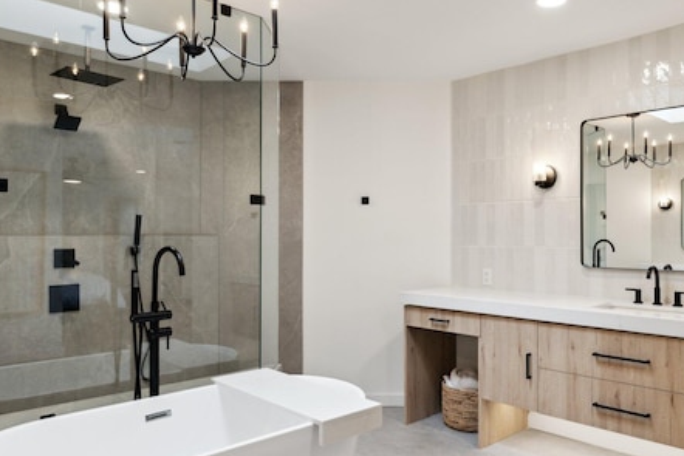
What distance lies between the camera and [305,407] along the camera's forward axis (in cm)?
221

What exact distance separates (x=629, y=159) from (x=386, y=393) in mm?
2427

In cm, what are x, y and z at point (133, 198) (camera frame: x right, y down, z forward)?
(-102, -14, 272)

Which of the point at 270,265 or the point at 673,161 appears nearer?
the point at 673,161

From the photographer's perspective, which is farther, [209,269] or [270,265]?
[270,265]

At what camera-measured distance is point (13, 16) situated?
2367 millimetres

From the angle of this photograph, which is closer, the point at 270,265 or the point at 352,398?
the point at 352,398

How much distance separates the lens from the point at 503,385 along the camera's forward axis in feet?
10.2

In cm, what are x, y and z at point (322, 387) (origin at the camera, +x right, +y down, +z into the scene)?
(-9, 75, 252)

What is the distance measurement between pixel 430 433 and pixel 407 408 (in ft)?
0.81

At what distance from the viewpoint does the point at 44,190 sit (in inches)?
98.3

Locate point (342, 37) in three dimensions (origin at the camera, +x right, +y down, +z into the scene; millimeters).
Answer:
(12, -1162, 3265)

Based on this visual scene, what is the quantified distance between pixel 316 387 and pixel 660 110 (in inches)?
97.6

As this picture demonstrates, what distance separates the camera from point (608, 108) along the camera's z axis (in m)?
3.21

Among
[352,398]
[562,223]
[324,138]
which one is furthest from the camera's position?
[324,138]

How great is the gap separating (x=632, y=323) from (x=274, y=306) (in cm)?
230

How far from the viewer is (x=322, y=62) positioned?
3744mm

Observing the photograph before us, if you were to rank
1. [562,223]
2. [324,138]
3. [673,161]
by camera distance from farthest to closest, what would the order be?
[324,138]
[562,223]
[673,161]

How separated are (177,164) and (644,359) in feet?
8.38

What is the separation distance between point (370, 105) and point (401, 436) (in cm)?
244

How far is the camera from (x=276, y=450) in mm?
1921

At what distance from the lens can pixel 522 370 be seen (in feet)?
9.87

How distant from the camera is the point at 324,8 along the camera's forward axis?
9.38 feet
